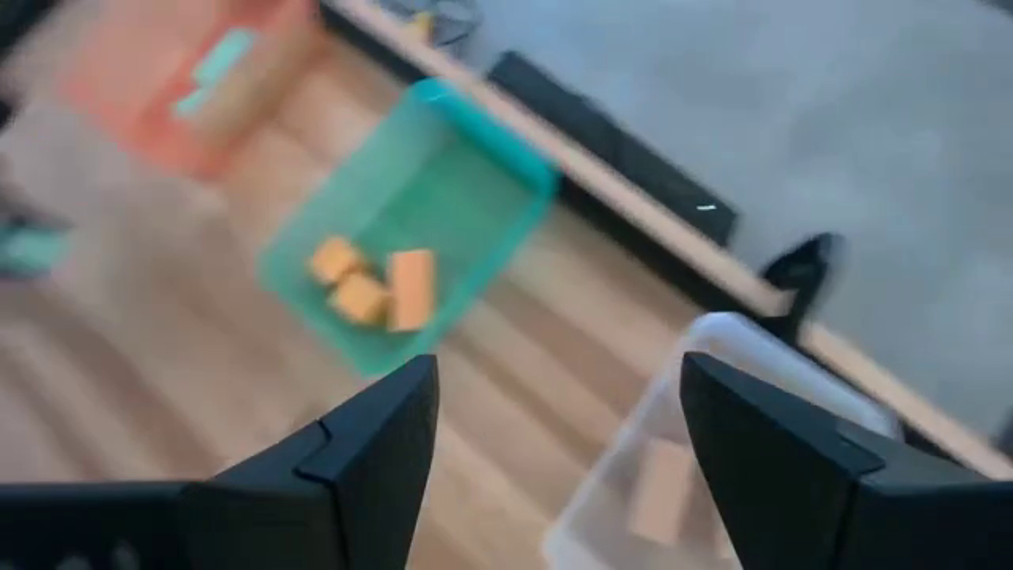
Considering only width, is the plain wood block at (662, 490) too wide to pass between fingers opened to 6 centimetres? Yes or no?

no

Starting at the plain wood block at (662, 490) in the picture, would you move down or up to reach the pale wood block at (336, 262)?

up

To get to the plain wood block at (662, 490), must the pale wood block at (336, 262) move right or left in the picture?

right

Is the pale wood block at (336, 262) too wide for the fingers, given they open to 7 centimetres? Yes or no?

no

